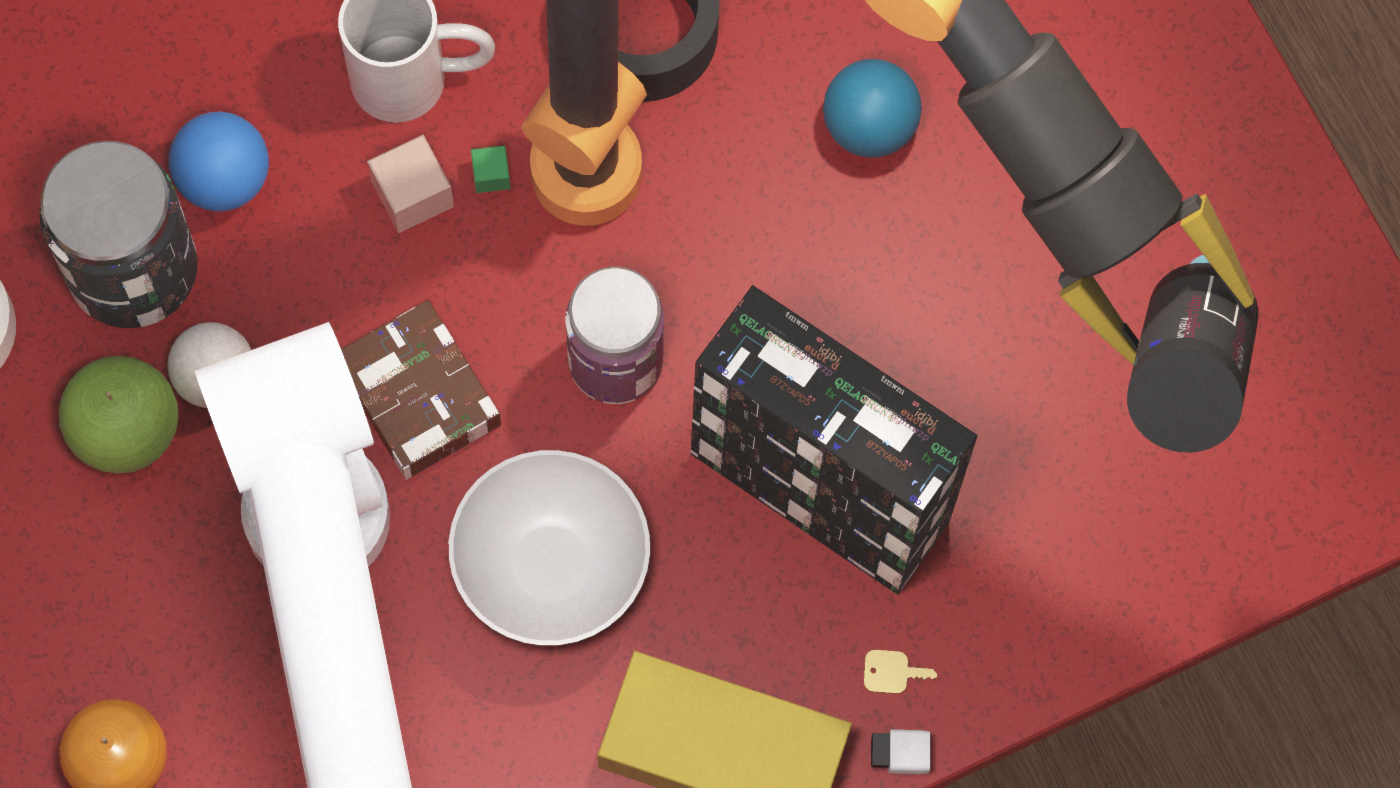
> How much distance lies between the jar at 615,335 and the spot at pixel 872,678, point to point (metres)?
approximately 0.3 meters
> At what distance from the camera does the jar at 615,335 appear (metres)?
approximately 2.2 meters
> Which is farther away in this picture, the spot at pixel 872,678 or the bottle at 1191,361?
the spot at pixel 872,678
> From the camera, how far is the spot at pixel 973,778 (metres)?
approximately 3.2 meters
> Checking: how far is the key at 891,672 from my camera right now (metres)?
approximately 2.3 meters
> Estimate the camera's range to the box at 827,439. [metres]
approximately 2.1 meters
